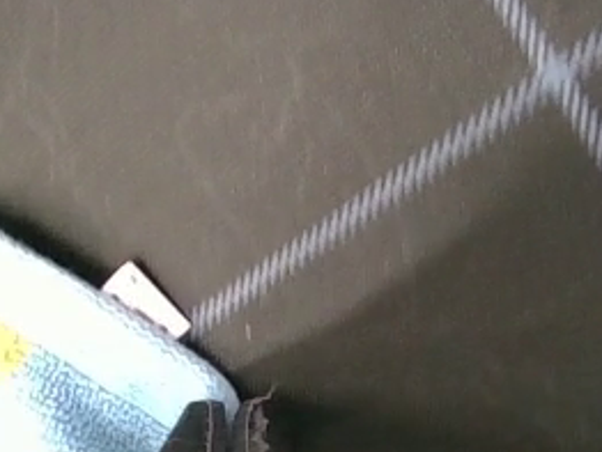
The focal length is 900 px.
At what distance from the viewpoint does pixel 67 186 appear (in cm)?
15.5

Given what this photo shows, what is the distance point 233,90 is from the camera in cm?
14.1

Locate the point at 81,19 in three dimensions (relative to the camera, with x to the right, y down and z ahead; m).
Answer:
(-0.036, -0.033, 0.148)

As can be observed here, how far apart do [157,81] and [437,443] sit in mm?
72

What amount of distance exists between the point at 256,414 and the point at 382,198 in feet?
0.124

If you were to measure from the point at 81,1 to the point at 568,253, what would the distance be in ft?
0.280

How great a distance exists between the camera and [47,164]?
156mm

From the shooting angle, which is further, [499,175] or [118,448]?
[118,448]

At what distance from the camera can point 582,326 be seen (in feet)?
0.417

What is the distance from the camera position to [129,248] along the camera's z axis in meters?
0.153

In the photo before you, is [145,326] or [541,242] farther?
[145,326]

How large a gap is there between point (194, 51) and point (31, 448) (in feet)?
0.254

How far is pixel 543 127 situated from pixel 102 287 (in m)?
0.078

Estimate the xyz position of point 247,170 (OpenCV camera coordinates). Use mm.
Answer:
(-9, -8, 142)

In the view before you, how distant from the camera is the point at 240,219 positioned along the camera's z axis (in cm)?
14.4

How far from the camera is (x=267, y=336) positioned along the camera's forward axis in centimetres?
14.6

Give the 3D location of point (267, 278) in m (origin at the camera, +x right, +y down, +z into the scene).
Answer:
(-0.005, 0.009, 0.144)

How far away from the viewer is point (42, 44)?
0.152m

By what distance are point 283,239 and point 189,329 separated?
0.024 metres

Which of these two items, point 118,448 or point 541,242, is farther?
point 118,448

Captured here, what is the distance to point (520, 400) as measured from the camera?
0.132 meters
